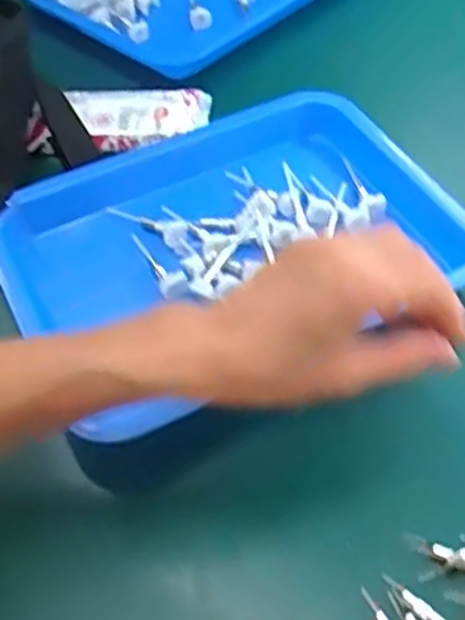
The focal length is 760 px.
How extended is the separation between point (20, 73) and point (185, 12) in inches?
7.87

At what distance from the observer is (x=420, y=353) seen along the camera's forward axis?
0.354 meters

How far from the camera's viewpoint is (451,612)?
0.348 m

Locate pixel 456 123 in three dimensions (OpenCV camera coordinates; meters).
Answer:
(0.205, -0.170, 0.691)

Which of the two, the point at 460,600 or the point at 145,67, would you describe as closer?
the point at 460,600

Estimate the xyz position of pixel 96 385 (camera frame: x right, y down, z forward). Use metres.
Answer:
(-0.059, 0.033, 0.338)

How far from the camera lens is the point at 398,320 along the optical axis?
1.128 feet

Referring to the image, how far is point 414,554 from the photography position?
372 millimetres

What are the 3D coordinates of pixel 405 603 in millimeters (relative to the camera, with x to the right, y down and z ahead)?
(83, 141, 354)

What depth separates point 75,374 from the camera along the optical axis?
13.16 inches

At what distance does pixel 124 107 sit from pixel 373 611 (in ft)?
1.409

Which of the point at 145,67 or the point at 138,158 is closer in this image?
the point at 138,158

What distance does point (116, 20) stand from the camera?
718 mm

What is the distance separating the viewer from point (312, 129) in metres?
0.593

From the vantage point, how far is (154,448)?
0.418 m

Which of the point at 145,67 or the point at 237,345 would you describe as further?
the point at 145,67

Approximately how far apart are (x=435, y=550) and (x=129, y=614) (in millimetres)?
157

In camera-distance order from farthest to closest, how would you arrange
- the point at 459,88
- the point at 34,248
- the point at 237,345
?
the point at 459,88
the point at 34,248
the point at 237,345

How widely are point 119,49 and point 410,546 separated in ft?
1.544

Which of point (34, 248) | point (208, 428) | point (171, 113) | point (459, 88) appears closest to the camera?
point (208, 428)

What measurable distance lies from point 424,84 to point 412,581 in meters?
0.530

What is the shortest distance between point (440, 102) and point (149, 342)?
0.503 metres

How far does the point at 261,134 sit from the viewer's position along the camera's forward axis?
1.909 ft
